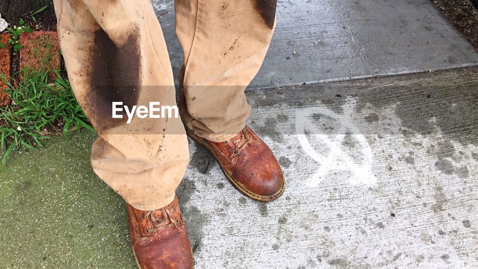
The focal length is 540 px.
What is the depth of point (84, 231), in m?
1.018
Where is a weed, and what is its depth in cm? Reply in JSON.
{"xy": [36, 111], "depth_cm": 113.3}
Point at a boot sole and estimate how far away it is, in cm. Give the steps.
Location: (238, 183)
Opposite edges: (186, 131), (274, 199)
Span in the image = sqrt((274 - 186)^2 + (199 - 131)^2) = 111 px
Physical span ≈ 21.9 cm
Distance = focal length * physical span / span in the image = 540 * 21.9 / 111 = 106.5 cm
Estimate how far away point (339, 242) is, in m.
1.012
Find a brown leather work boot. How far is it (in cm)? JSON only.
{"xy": [163, 248], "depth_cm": 96.3}
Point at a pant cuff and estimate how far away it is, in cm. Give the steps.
Location: (152, 204)
Opposite edges: (132, 206), (174, 198)
Span in the image = sqrt((174 - 132)^2 + (206 - 198)^2) = 43 px
Physical span ≈ 7.6 cm
Distance = focal length * physical span / span in the image = 540 * 7.6 / 43 = 95.4 cm
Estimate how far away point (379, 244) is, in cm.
101.0
